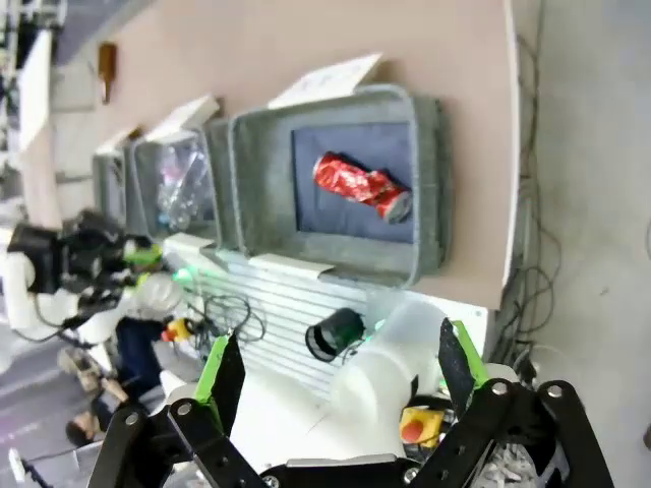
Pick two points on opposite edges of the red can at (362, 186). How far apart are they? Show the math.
True size ≈ 4.3 cm
Edge pixels: (355, 200), (371, 171)
Size in pixels = √((371 − 355)² + (200 − 171)²) = 33 px
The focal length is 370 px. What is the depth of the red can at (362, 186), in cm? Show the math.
Depth = focal length × true size / size in pixels = 370 × 4.3 / 33 = 48.2 cm
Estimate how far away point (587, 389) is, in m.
1.09
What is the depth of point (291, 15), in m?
0.50
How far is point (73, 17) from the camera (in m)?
2.89
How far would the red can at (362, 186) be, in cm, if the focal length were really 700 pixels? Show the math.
Depth = focal length × true size / size in pixels = 700 × 4.3 / 33 = 91.2 cm
